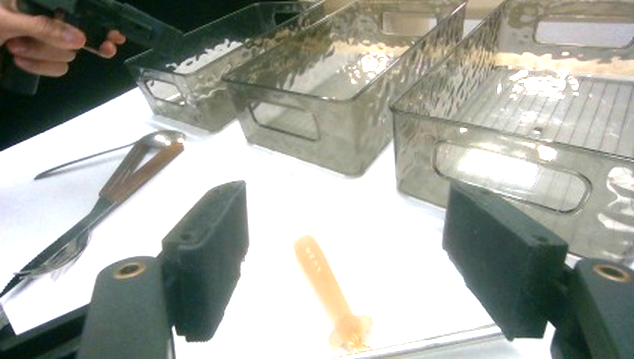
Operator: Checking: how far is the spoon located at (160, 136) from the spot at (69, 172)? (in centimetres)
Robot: 11.5 cm.
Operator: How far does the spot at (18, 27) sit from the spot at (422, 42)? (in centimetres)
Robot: 35.7 cm.
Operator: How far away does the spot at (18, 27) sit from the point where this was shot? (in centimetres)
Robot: 27.8 cm.
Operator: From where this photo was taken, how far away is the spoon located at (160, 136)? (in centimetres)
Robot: 39.0 cm.
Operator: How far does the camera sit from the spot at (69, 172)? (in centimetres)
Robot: 38.4 cm.
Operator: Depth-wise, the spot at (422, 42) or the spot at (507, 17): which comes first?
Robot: The spot at (422, 42).
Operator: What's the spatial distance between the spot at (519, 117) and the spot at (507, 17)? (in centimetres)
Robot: 12.7 cm.
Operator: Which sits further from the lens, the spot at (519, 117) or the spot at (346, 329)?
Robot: The spot at (519, 117).
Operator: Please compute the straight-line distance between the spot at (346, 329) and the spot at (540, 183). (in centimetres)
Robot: 17.9 cm.
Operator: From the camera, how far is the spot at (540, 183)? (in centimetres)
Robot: 23.9 cm.
